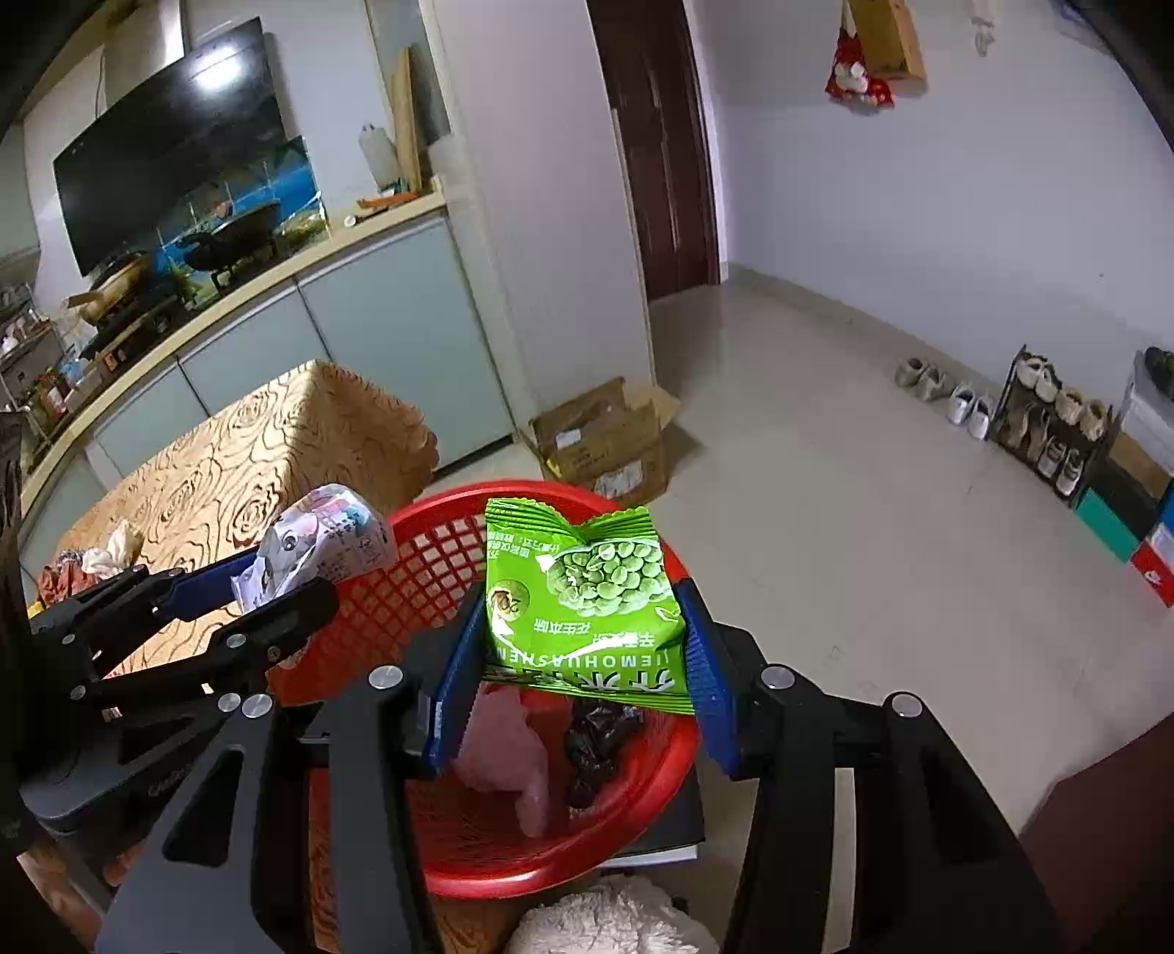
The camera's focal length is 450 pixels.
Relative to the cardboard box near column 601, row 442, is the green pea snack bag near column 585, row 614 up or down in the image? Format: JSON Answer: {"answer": "down"}
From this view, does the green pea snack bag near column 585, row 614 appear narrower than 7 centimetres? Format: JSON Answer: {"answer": true}
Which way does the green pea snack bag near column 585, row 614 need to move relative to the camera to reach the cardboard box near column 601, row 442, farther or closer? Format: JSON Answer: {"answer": "farther"}
